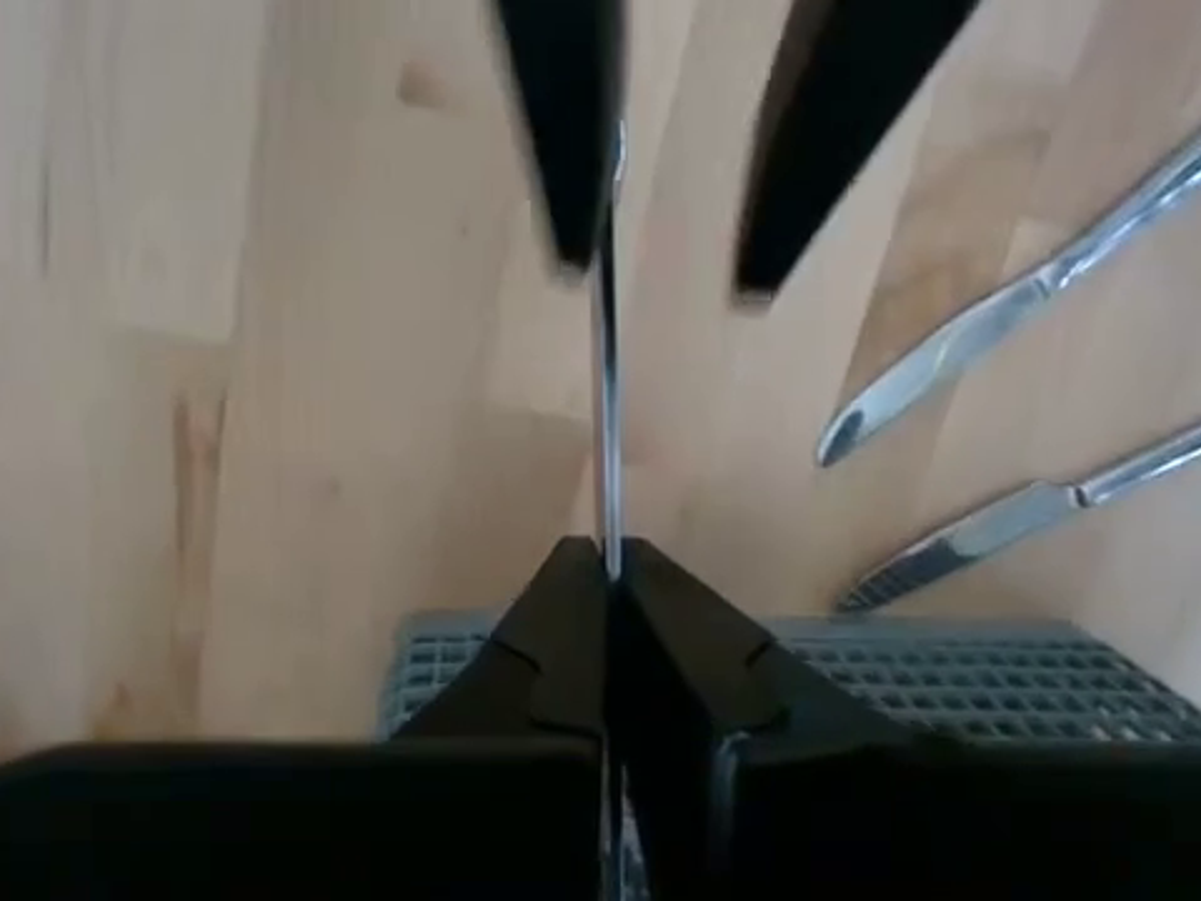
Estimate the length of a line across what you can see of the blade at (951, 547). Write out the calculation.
Actual size ≈ 10.9 cm
Edge pixels: (836, 606), (1071, 488)
Size in the image = √((1071 - 836)² + (606 - 488)²) = 263 px
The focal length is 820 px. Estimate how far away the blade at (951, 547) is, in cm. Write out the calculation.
Depth = focal length · actual size / size in the image = 820 · 10.9 / 263 = 34.0 cm
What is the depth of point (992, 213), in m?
0.30
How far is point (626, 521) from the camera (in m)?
0.33
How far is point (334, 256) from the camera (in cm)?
29.4
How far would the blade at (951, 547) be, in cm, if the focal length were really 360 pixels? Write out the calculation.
Depth = focal length · actual size / size in the image = 360 · 10.9 / 263 = 14.9 cm
